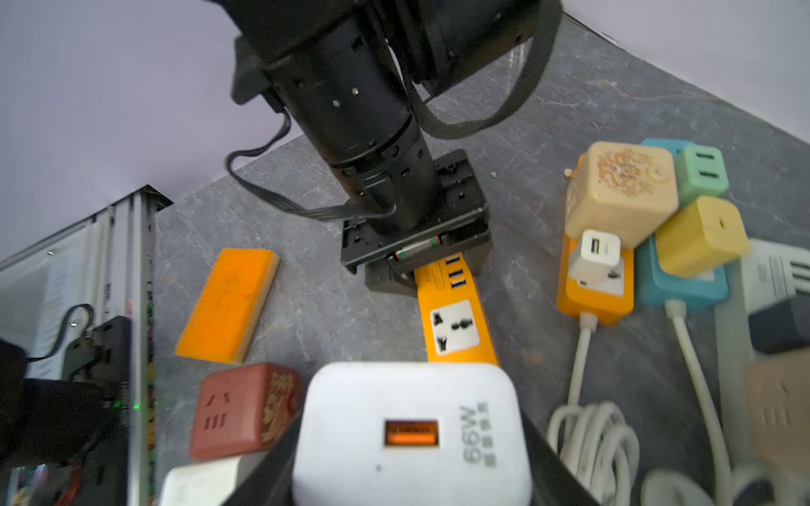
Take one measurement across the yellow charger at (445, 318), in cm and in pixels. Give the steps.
True span ≈ 4.3 cm
Edge pixels: (423, 325), (482, 308)
Apparent span = √((482 − 423)² + (325 − 308)²) = 61 px
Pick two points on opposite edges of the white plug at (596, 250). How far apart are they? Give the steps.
True span ≈ 4.2 cm
Edge pixels: (589, 285), (600, 231)
Apparent span = √((600 − 589)² + (285 − 231)²) = 55 px
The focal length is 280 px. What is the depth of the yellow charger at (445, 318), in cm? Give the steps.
Distance = focal length × true span ÷ apparent span = 280 × 4.3 ÷ 61 = 19.7 cm
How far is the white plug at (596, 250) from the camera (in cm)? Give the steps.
Distance = focal length × true span ÷ apparent span = 280 × 4.2 ÷ 55 = 21.4 cm
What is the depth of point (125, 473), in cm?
25.9
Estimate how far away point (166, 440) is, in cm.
27.0
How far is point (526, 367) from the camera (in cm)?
23.9
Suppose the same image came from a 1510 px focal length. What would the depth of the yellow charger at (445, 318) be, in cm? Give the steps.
Distance = focal length × true span ÷ apparent span = 1510 × 4.3 ÷ 61 = 106.4 cm
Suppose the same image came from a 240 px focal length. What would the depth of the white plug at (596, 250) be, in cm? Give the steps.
Distance = focal length × true span ÷ apparent span = 240 × 4.2 ÷ 55 = 18.3 cm
